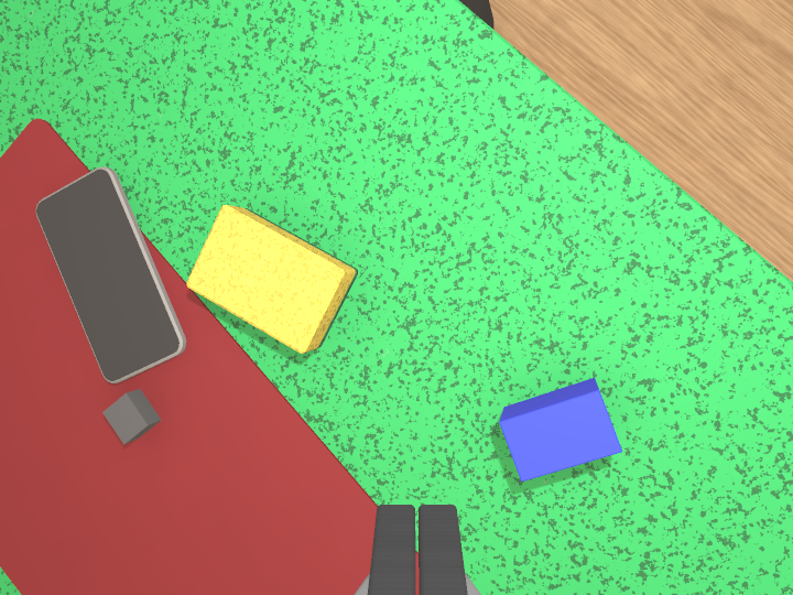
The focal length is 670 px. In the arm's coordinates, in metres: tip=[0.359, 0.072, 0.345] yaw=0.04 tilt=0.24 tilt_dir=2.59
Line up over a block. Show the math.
Block: at (558, 430)
Going straight down, the gripper lands at: (509, 349)
Error right in the picture ≈ 0.032 m
Error up in the picture ≈ -0.042 m
Picture right, in the arm's axes = (cos(yaw), sin(yaw)) = (cos(0.04), sin(0.04)) = (0.999, 0.040)
Picture up, in the arm's axes = (-sin(yaw), cos(yaw)) = (-0.040, 0.999)
Move = error right × picture right + error up × picture up = 0.032 × (0.999, 0.040) + (-0.042) × (-0.040, 0.999) = (0.034, -0.041) m
Goal = tip + move = (0.359, 0.072) + (0.034, -0.041) = (0.393, 0.031) m
Length of the move = √(0.034² + (-0.041)²) = 0.053 m
Already lined up (within 0.02 m)? 0.053 ≥ 0.02, so no
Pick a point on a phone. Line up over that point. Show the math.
Phone: at (110, 276)
Going straight down, the gripper lands at: (509, 349)
Error right in the picture ≈ -0.293 m
Error up in the picture ≈ 0.050 m
Picture right, in the arm's axes = (cos(yaw), sin(yaw)) = (cos(0.04), sin(0.04)) = (0.999, 0.040)
Picture up, in the arm's axes = (-sin(yaw), cos(yaw)) = (-0.040, 0.999)
Move = error right × picture right + error up × picture up = -0.293 × (0.999, 0.040) + 0.050 × (-0.040, 0.999) = (-0.295, 0.038) m
Goal = tip + move = (0.359, 0.072) + (-0.295, 0.038) = (0.064, 0.110) m
Length of the move = √((-0.295)² + 0.038²) = 0.297 m
Already lined up (within 0.02 m)? 0.297 ≥ 0.02, so no
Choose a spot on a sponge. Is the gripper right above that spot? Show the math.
Sponge: at (271, 278)
Going straight down, the gripper lands at: (509, 349)
Error right in the picture ≈ -0.154 m
Error up in the picture ≈ 0.048 m
Picture right, in the arm's axes = (cos(yaw), sin(yaw)) = (cos(0.04), sin(0.04)) = (0.999, 0.040)
Picture up, in the arm's axes = (-sin(yaw), cos(yaw)) = (-0.040, 0.999)
Move = error right × picture right + error up × picture up = -0.154 × (0.999, 0.040) + 0.048 × (-0.040, 0.999) = (-0.156, 0.042) m
Goal = tip + move = (0.359, 0.072) + (-0.156, 0.042) = (0.203, 0.114) m
Length of the move = √((-0.156)² + 0.042²) = 0.162 m
Lined up (within 0.02 m)? 0.162 ≥ 0.02, so no
